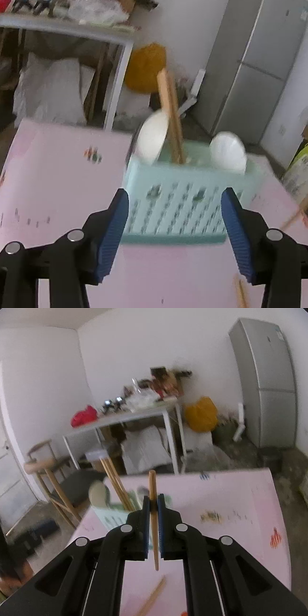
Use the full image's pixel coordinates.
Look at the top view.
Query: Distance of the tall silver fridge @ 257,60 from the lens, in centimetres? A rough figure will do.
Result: 162 centimetres
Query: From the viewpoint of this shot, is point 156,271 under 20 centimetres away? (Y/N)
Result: N
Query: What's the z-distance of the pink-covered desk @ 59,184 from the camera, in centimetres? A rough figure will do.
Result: 36 centimetres
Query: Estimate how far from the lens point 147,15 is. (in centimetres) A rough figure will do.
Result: 179 centimetres
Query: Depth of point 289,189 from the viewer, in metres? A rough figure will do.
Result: 1.19 metres
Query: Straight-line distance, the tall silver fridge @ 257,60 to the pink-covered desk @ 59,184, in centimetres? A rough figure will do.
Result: 184 centimetres
